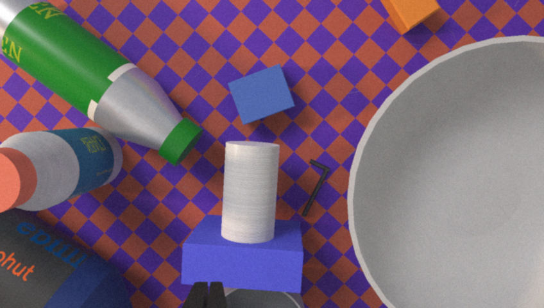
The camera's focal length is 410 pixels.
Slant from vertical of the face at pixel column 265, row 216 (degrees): 46
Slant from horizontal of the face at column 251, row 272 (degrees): 0
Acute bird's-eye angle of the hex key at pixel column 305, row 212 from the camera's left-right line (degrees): 64
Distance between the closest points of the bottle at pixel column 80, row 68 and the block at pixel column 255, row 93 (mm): 25
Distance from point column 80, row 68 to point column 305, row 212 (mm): 170
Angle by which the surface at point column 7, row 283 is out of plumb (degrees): 67
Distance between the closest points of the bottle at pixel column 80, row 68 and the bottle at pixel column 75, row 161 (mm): 7
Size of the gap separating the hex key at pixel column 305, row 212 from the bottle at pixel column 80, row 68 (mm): 75
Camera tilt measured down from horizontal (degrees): 84
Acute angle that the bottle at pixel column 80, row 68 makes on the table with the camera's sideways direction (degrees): 36
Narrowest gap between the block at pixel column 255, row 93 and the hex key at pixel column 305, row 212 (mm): 38
